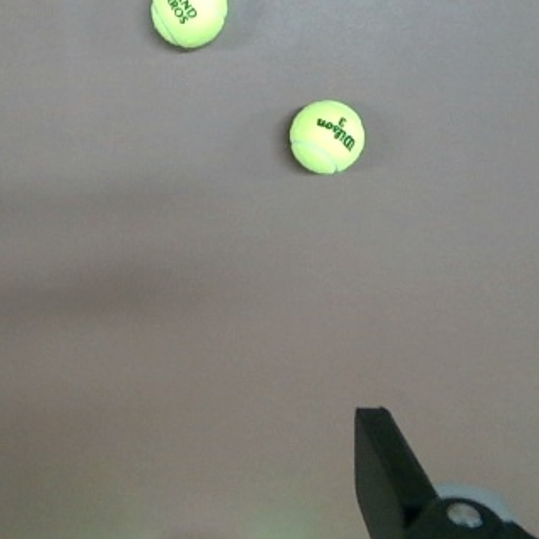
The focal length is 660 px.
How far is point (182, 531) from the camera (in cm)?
71.1
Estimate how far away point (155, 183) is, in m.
0.649
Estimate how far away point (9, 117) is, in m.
0.638
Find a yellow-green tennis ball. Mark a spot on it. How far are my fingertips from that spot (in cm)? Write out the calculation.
Where the fingertips would meet: pixel (162, 421), depth ≈ 16.4 cm
Yellow-green tennis ball: pixel (188, 0), depth ≈ 56.6 cm
Ahead = object depth - fingertip depth = 56.6 - 16.4 = 40.2 cm
Right of the fingertips ≈ -0.4 cm
Down from the fingertips ≈ -21.6 cm
Straight-line distance = √(ahead² + right² + down²) = √(40.2² + (-0.4)² + (-21.6)²) = 45.6 cm
